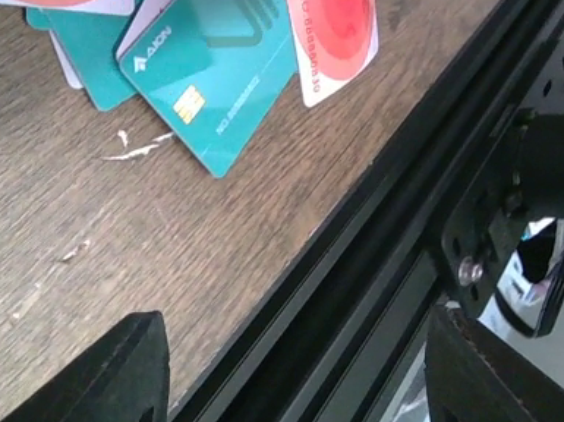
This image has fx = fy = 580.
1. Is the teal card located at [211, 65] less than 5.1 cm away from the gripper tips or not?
no
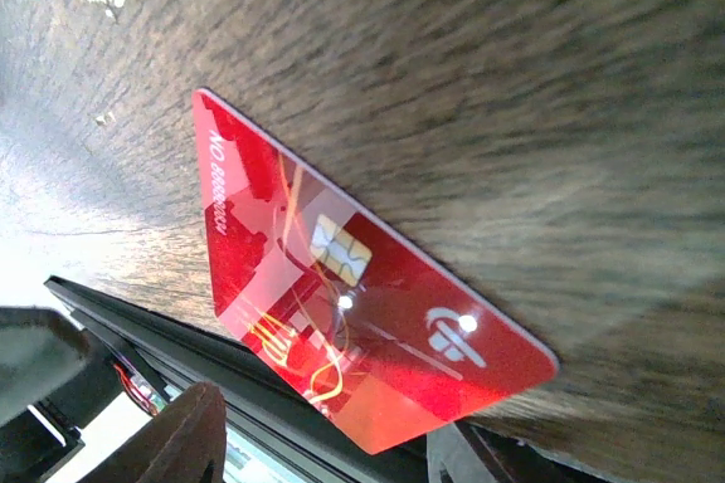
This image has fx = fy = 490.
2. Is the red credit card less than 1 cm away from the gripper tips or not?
no
